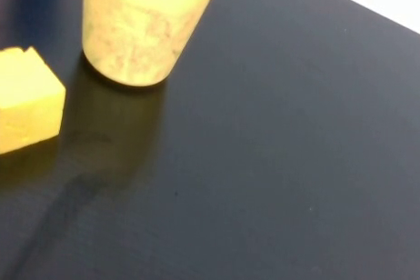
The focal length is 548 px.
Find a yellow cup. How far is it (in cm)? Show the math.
Location: (147, 19)
Edges: (83, 21), (198, 21)
Apparent size = 198 − 83 = 115 px
Actual size ≈ 7.2 cm
Distance = focal length × actual size / apparent size = 548 × 7.2 / 115 = 34.3 cm
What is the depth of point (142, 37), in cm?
33.7
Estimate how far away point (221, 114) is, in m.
0.379
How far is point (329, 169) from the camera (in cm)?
38.5
